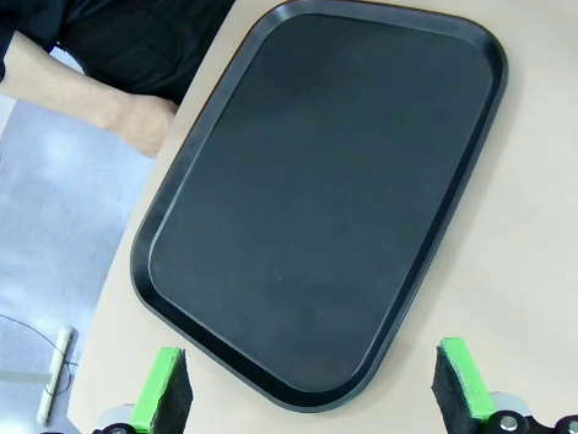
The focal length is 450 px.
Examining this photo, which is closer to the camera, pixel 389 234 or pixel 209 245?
pixel 389 234

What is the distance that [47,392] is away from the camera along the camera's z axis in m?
1.661

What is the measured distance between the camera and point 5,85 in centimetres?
44.5

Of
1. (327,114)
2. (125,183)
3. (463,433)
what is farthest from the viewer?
(125,183)

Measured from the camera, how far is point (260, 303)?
35.1 centimetres

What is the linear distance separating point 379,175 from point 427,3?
0.185m

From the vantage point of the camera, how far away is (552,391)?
23.9 centimetres

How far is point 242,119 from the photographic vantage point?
0.421 m

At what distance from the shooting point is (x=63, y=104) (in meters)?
0.499

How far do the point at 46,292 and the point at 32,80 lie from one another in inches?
68.61

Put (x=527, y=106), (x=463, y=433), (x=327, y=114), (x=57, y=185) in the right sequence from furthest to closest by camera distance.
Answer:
1. (x=57, y=185)
2. (x=327, y=114)
3. (x=527, y=106)
4. (x=463, y=433)

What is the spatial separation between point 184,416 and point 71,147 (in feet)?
7.559

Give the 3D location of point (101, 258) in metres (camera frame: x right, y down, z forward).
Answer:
(-0.793, 0.168, 1.756)

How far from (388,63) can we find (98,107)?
0.364 m

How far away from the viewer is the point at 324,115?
1.244 feet

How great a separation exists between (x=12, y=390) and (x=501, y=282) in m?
2.391

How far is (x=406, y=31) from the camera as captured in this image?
0.369m

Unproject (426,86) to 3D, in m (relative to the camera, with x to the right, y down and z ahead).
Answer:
(0.112, -0.109, 0.344)

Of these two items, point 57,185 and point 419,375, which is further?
point 57,185

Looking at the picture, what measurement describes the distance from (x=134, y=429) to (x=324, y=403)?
22.8 cm

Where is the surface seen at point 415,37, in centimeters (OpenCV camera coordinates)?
(11.1, -16.1, 36.3)

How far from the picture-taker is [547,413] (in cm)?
23.6

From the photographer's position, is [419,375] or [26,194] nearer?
[419,375]
